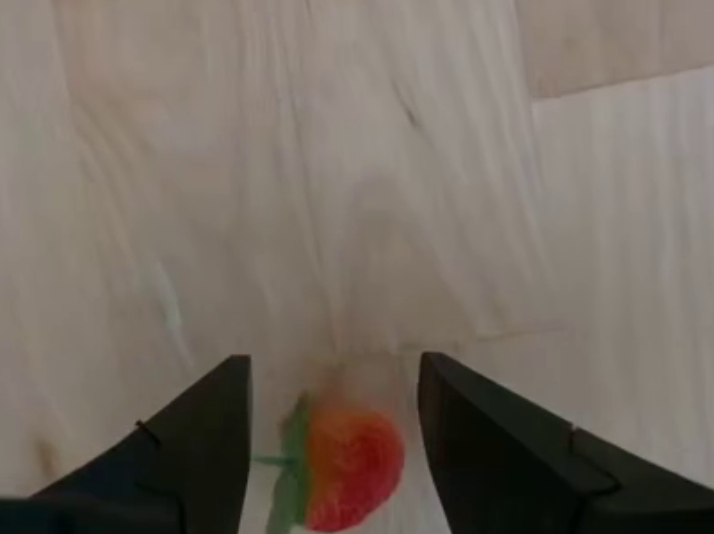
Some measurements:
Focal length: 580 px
offset from gripper axis to the small red-orange berry ... 0.2 inches to the right, then 0.8 inches down
